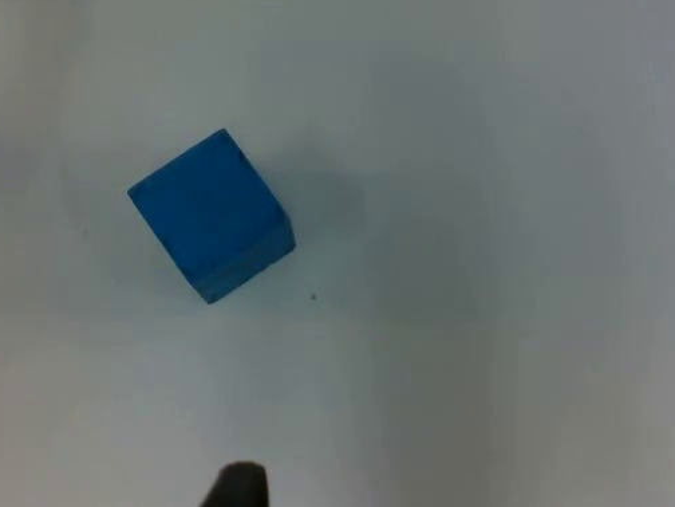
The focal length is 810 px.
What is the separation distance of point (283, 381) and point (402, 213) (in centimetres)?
9.5

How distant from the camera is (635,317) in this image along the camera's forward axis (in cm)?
36.7

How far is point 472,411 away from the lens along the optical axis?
1.174ft

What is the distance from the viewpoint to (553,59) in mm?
400

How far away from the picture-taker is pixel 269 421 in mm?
359

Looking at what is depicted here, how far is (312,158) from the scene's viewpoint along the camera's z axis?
0.390 meters

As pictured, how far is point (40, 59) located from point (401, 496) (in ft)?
0.894

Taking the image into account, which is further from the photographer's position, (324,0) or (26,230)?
(324,0)

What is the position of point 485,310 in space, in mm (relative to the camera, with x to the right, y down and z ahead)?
(66, 26, 369)

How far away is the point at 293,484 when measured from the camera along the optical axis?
0.351 metres

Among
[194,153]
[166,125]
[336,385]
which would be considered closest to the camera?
[194,153]

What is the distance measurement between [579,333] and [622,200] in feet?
0.214

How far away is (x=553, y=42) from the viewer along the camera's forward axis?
40.3 cm

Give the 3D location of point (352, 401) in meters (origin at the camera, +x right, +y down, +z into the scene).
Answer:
(0.007, 0.066, 0.360)

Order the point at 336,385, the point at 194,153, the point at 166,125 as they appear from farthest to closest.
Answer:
the point at 166,125, the point at 336,385, the point at 194,153

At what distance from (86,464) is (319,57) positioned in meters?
0.220

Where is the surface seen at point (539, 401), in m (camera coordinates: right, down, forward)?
(0.088, 0.065, 0.358)

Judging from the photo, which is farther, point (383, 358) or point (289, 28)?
point (289, 28)

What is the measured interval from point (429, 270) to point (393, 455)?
8.5 cm

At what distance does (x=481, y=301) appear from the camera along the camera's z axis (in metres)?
0.371

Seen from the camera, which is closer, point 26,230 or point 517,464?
point 517,464

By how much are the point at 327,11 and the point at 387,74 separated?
0.045 meters

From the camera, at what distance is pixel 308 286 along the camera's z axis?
1.229ft
